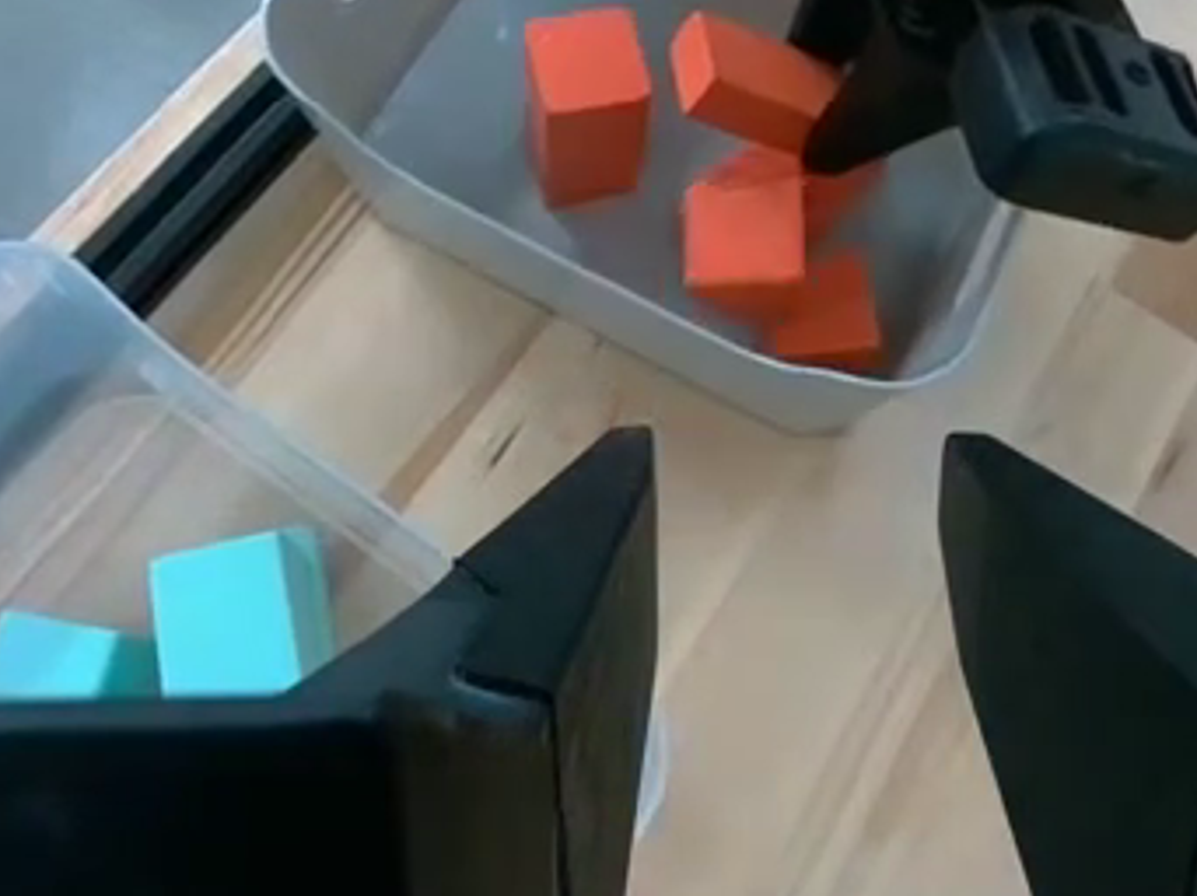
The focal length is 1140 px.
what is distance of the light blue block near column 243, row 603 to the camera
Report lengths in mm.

257 millimetres, roughly.

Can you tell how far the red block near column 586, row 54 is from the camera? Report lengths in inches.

Somewhere near 12.0 inches.

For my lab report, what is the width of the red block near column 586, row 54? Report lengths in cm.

I'd put it at 3.2 centimetres.

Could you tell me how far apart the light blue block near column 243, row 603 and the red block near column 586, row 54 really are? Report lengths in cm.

I'd say 16.0 centimetres.

